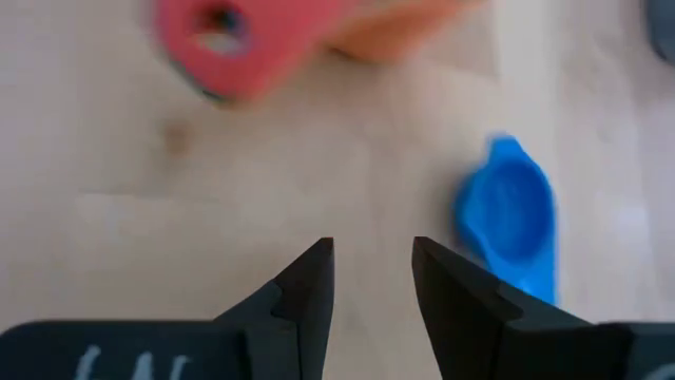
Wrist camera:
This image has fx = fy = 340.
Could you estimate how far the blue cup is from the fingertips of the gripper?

0.089 m.

